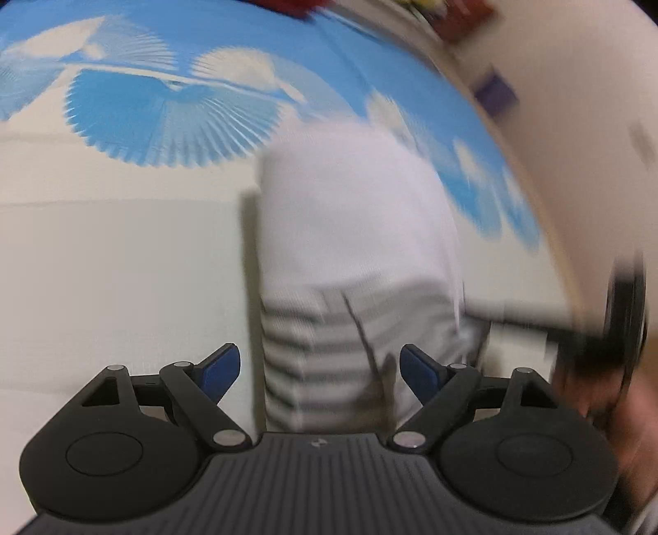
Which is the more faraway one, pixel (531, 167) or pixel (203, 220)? pixel (531, 167)
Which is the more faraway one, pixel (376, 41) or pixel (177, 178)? pixel (376, 41)
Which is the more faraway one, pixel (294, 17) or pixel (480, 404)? pixel (294, 17)
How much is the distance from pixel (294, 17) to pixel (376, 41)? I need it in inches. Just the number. 15.7
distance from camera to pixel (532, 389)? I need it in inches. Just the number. 3.0
